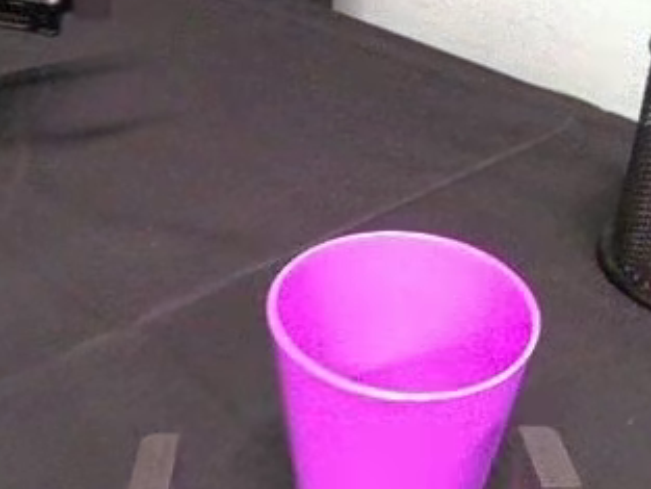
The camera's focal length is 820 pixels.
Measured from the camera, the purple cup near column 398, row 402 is 168 millimeters away.
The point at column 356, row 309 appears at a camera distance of 229 millimeters.
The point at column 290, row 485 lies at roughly 253 millimeters from the camera.
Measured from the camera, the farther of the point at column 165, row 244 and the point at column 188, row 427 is the point at column 165, row 244.
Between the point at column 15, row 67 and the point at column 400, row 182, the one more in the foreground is the point at column 400, row 182.
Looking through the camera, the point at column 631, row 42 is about 766 millimeters away.
